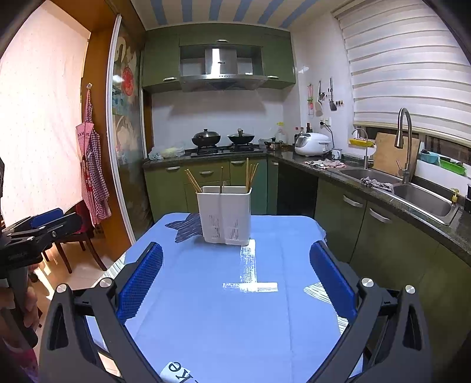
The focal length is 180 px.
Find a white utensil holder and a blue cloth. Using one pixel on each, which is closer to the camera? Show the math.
White utensil holder: pixel (224, 213), depth ~ 47.8 cm
Blue cloth: pixel (228, 334), depth ~ 24.7 cm
Depths: 24.7 < 47.8
Answer: blue cloth
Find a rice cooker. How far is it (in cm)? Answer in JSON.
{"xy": [309, 144], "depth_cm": 144.1}
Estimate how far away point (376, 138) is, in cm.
100.2
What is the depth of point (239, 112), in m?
2.166
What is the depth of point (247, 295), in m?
0.333
